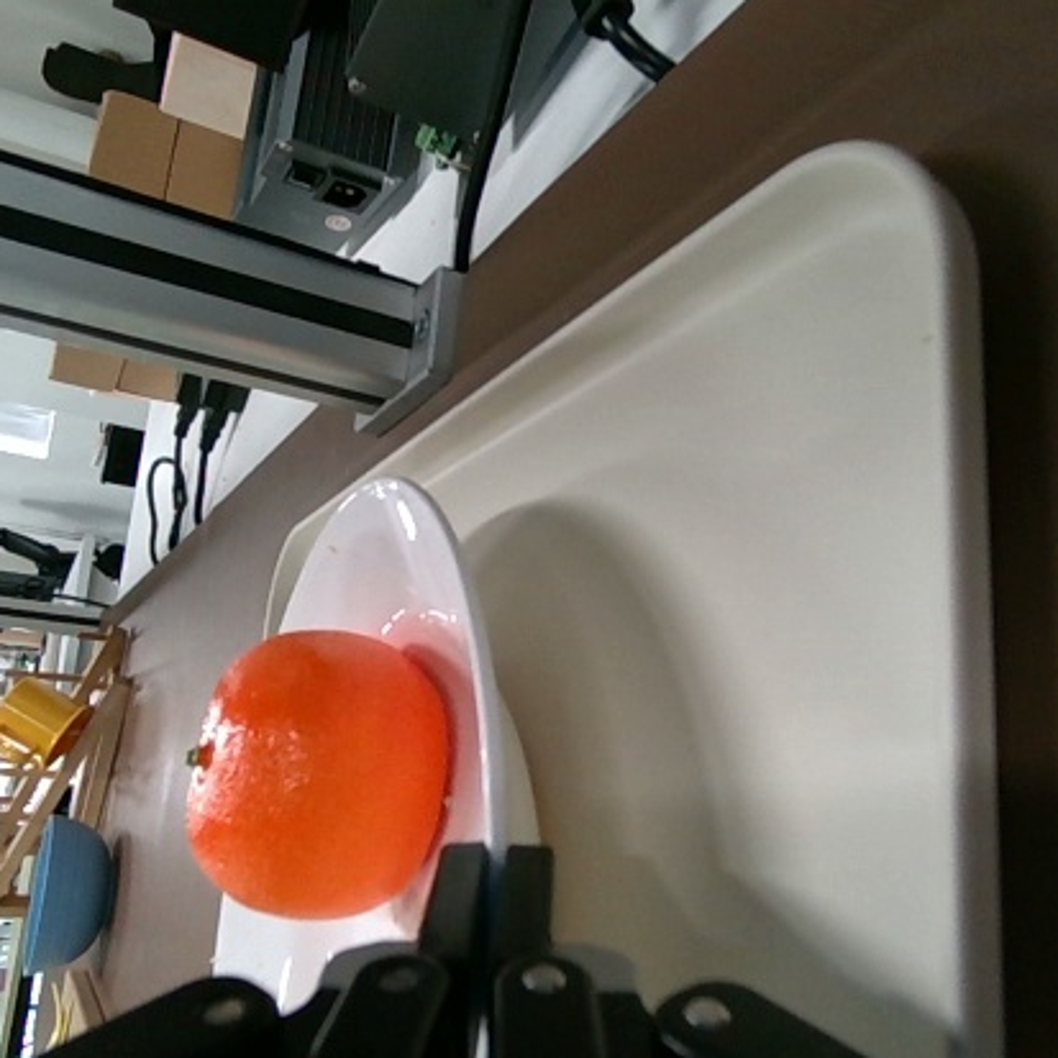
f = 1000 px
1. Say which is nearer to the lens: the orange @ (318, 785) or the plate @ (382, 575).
the orange
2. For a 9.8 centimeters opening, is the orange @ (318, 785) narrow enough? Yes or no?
yes
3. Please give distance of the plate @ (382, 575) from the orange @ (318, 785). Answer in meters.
approximately 0.066 meters
